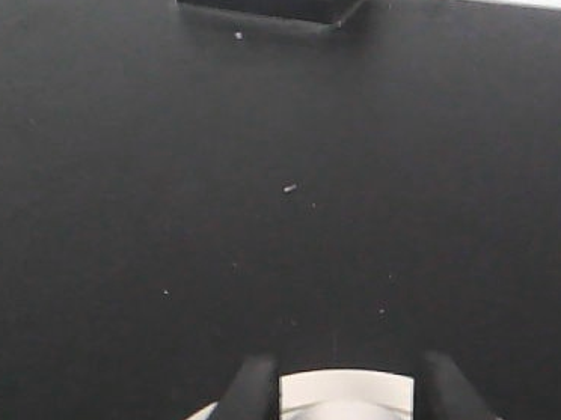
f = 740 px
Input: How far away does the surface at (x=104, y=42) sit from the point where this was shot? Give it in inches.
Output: Looks like 24.0 inches.
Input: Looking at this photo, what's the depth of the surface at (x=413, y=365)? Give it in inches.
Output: Maybe 12.6 inches.
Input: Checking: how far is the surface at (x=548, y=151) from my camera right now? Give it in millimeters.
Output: 444 millimeters, roughly.
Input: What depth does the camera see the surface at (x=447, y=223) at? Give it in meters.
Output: The depth is 0.395 meters.
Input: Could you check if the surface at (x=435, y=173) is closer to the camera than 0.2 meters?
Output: no
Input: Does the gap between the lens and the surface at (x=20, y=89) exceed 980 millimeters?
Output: no
